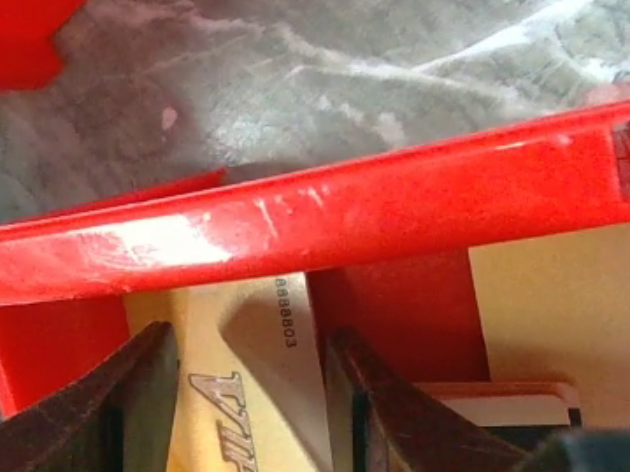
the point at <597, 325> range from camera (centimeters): 12.9
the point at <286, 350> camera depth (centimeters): 14.9
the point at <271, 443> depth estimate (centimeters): 15.5
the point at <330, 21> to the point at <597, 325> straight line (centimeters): 8.0
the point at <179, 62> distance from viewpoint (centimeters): 16.0
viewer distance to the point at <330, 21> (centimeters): 14.5
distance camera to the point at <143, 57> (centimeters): 16.3
